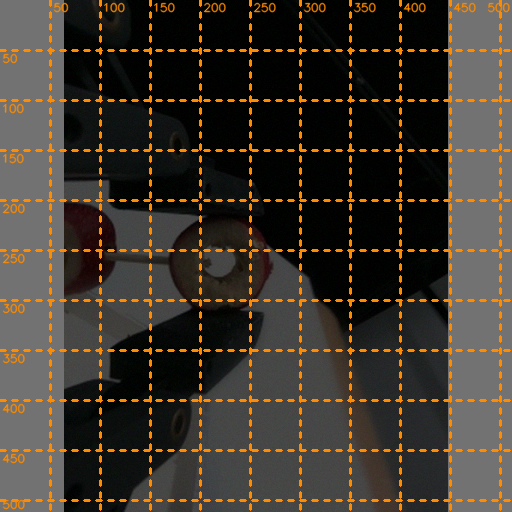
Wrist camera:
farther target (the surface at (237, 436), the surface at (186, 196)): the surface at (237, 436)
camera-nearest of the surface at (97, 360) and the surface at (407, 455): the surface at (97, 360)
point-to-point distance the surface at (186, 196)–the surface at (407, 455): 156.8cm
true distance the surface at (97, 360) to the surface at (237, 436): 12.1cm
